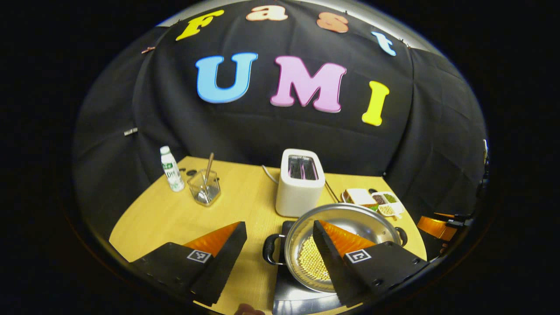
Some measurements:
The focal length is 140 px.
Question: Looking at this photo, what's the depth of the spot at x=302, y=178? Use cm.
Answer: Approx. 35.9 cm.

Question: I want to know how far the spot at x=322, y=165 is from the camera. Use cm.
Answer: Approx. 80.7 cm.

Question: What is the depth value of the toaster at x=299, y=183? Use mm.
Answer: Approx. 339 mm.

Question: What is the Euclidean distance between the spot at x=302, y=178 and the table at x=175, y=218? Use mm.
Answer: Approx. 429 mm.

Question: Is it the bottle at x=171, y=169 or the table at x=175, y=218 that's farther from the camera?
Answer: The bottle.

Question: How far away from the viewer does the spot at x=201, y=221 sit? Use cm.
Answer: Approx. 34.7 cm.

